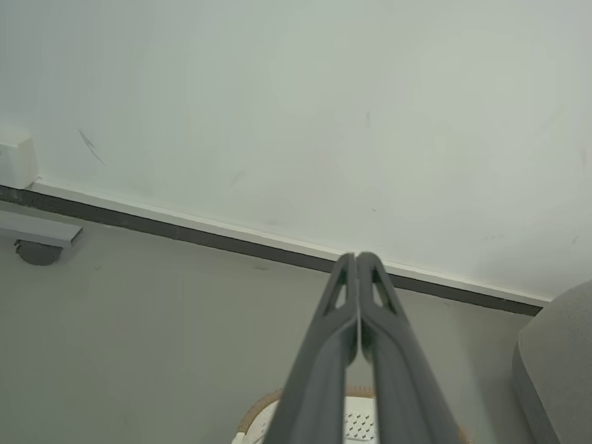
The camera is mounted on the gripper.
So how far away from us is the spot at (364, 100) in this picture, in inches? The spot at (364, 100) appears at a camera distance of 22.6in.
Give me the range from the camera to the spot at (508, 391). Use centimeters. In camera coordinates, the spot at (508, 391) has a depth of 63.2cm.
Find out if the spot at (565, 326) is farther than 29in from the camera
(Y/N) N.
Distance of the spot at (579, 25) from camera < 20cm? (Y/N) N.
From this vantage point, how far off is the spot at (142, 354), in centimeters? Looking through the camera, the spot at (142, 354) is about 56.8cm away.
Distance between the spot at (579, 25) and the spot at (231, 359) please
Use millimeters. The spot at (579, 25) and the spot at (231, 359) sit about 791mm from each other.
